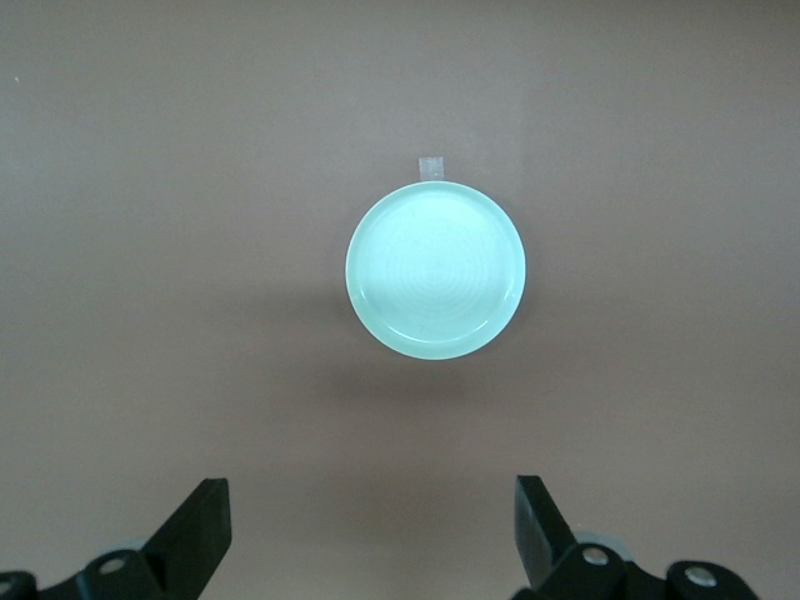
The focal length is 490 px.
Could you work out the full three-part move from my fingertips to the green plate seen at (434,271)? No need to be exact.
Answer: Right 4 centimetres; up 7 centimetres; forward 35 centimetres.
